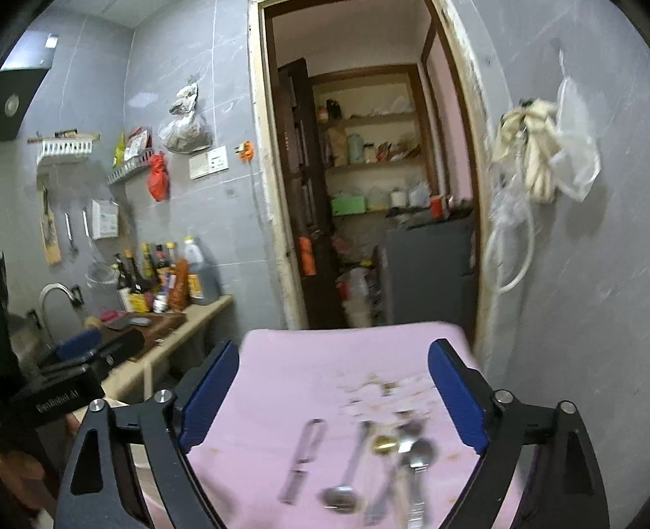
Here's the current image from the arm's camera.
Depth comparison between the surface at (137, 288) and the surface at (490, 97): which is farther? the surface at (137, 288)
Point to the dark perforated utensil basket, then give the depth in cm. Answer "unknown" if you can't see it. unknown
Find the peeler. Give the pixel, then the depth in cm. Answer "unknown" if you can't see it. (304, 460), 27cm
